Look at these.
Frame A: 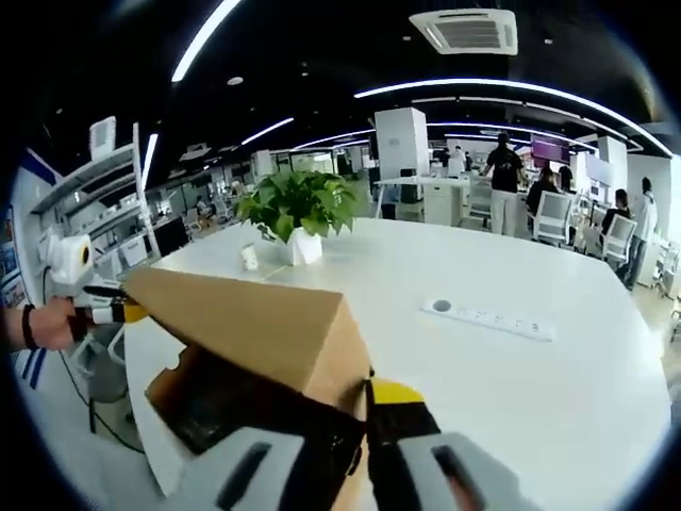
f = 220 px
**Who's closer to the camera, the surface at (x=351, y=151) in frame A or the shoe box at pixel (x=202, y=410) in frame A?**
The shoe box at pixel (x=202, y=410) in frame A

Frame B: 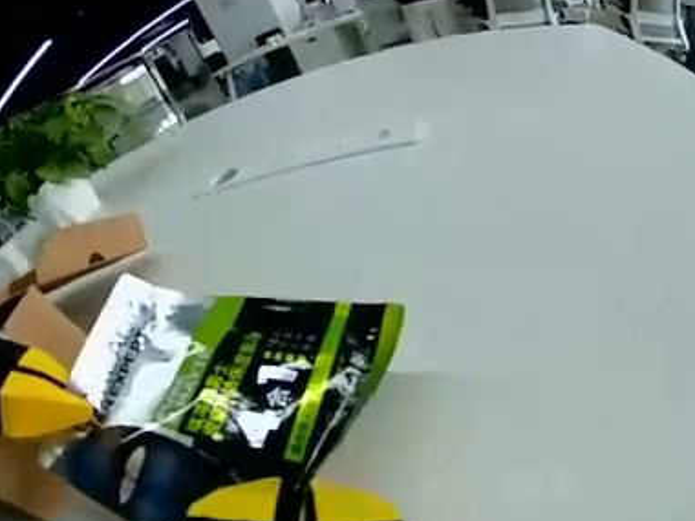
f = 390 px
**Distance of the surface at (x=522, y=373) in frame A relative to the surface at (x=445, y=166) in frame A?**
Around 5.681 meters

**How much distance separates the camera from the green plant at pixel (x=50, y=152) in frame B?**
Around 0.543 meters

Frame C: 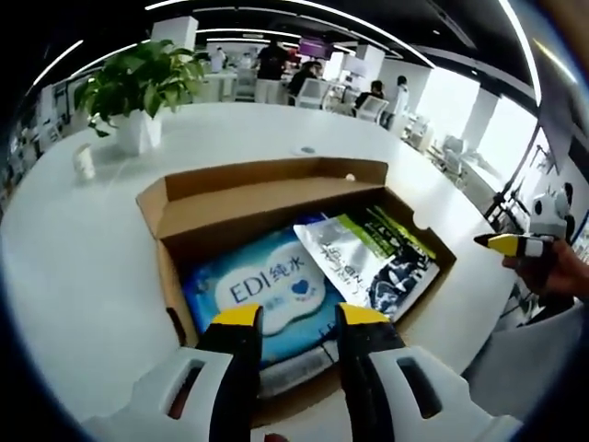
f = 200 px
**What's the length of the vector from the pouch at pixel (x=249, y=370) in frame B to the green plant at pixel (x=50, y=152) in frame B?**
Around 0.696 meters

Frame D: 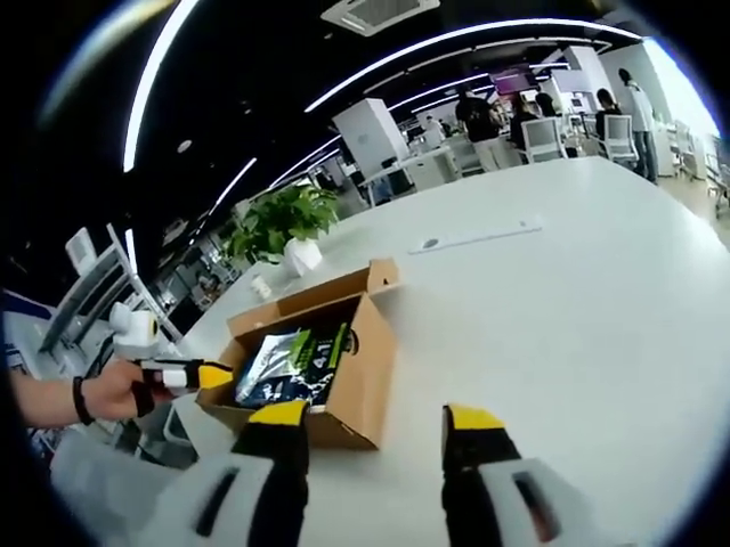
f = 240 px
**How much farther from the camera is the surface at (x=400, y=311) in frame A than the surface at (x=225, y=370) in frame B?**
0.300 meters

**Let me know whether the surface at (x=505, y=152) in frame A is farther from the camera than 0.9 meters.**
Yes

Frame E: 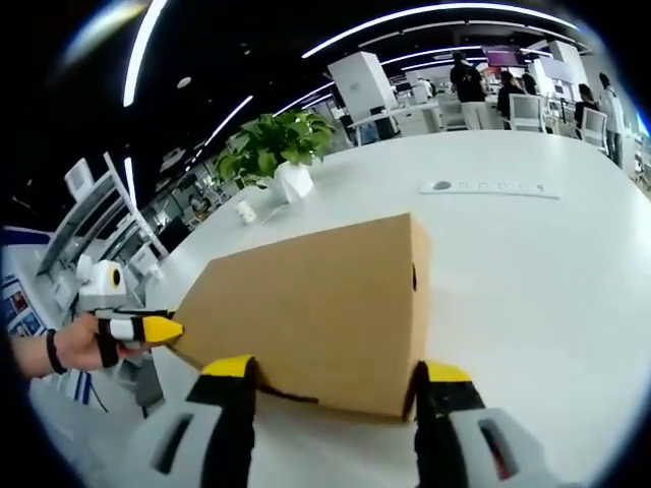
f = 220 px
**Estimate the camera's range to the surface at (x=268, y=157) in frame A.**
Around 5.405 meters

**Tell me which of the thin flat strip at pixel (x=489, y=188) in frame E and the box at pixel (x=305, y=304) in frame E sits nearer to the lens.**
The box

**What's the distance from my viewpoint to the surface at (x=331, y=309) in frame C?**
Around 0.156 meters

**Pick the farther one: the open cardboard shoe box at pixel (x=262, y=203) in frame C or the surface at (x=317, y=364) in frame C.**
The open cardboard shoe box at pixel (x=262, y=203) in frame C

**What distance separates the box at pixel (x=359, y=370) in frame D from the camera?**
Around 0.217 meters

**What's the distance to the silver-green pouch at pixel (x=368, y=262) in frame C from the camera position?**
Around 0.179 meters

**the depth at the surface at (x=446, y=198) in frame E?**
Around 0.336 meters

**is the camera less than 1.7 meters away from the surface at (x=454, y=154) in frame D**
No

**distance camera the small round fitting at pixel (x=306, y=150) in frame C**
Around 0.513 meters

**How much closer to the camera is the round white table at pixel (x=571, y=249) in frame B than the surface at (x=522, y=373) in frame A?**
0.055 meters

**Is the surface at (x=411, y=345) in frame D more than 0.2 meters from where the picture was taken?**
Yes

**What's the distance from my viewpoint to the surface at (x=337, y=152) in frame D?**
Around 5.260 meters

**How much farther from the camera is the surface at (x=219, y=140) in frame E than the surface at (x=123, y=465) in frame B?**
4.785 meters

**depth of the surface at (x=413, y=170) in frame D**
Around 2.891 meters

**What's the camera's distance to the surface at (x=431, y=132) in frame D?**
Around 4.514 meters

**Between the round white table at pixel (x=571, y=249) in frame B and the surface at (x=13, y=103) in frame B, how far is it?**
Around 6.852 meters

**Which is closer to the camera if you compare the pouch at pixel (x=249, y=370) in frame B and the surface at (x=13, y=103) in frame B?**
The pouch at pixel (x=249, y=370) in frame B

